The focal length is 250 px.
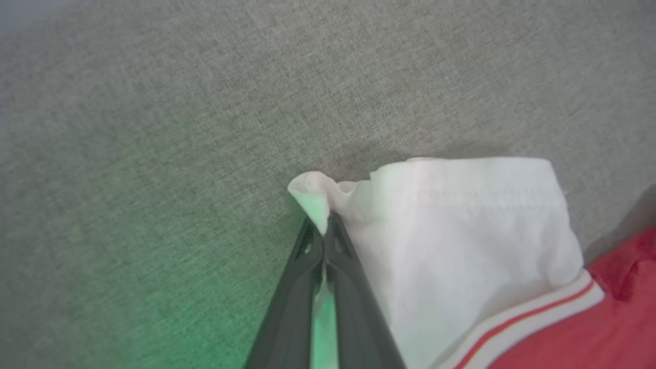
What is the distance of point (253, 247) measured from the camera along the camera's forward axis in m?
0.10

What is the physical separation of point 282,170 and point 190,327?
0.07 m

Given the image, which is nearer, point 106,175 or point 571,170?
point 106,175

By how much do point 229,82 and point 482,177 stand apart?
0.12 meters

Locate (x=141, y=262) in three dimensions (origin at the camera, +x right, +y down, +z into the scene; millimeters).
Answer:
(-71, 33, 97)

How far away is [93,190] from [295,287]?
0.09m

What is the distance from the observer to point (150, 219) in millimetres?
97

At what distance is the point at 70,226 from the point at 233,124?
72mm

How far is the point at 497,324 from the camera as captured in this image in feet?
0.37

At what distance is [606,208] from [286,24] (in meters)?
0.20

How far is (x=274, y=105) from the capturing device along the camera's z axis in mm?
102

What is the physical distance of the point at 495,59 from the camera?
120mm

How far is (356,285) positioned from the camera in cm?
6.6

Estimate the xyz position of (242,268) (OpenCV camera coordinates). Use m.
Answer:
(-0.034, 0.037, 0.103)

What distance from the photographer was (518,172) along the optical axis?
0.12m

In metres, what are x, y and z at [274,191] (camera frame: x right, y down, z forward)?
(-0.021, 0.005, 0.103)

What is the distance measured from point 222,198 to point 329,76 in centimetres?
6.6

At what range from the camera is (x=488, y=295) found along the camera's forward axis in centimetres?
11.3

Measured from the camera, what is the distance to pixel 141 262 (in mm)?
97
